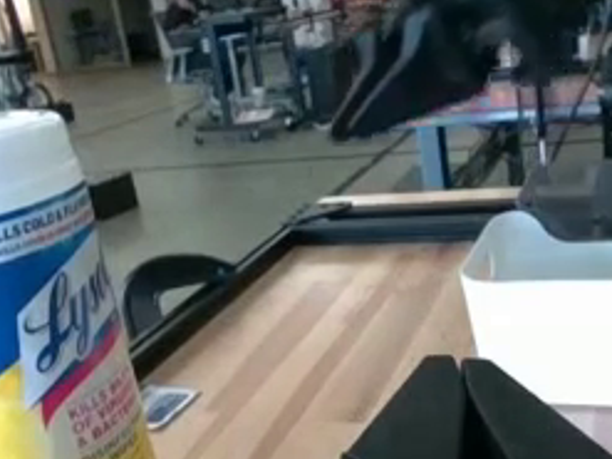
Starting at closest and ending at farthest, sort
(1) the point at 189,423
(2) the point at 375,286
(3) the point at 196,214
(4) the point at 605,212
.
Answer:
(1) the point at 189,423 < (4) the point at 605,212 < (2) the point at 375,286 < (3) the point at 196,214

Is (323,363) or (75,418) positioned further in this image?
(323,363)

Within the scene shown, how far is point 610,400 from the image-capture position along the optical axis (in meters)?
0.431

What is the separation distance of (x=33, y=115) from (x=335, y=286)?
38.4 centimetres

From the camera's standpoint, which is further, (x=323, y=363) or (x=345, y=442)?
(x=323, y=363)

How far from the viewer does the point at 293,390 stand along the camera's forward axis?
53.6 centimetres

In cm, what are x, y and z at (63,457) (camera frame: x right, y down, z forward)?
(-10.7, 10.2, 36.6)

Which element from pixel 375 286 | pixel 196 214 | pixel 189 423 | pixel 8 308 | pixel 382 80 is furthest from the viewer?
pixel 196 214

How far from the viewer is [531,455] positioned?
7.4cm

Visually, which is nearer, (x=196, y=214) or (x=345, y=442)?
(x=345, y=442)

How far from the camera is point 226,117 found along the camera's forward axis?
5025mm

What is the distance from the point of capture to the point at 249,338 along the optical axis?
2.077 ft

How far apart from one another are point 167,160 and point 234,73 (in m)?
0.667

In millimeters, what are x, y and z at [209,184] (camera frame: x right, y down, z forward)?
(-495, -230, 4338)

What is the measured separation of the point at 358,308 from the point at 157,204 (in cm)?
357.0

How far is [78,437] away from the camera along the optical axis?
370 mm

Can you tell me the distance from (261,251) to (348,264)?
8.8 centimetres

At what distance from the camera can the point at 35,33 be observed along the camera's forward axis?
5.100 meters

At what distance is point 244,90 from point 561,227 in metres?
4.613

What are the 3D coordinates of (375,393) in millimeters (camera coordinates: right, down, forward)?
(45, 105, 512)

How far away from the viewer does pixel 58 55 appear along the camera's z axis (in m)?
5.140

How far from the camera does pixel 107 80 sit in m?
5.217

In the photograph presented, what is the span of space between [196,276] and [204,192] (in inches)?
137.78
